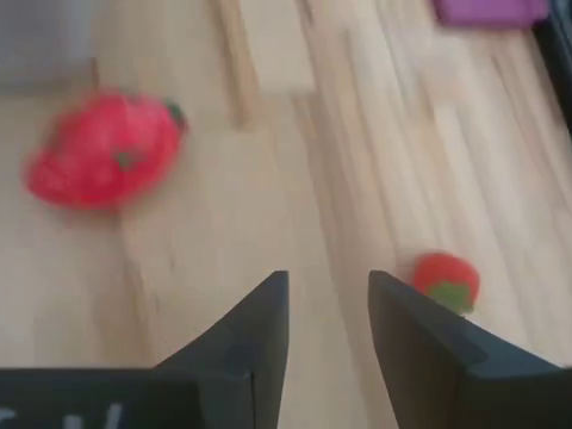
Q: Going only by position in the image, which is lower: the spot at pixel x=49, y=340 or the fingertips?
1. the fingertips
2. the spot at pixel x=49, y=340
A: 2.
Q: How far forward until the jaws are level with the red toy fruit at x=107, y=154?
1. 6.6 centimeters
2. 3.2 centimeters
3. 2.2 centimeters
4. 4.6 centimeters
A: 1.
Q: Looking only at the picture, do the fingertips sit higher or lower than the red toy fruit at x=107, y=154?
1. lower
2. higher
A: 1.
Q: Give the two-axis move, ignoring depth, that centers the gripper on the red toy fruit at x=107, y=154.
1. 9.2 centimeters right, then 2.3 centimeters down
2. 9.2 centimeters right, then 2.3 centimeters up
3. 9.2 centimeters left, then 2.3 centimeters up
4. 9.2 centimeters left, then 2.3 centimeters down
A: 3.
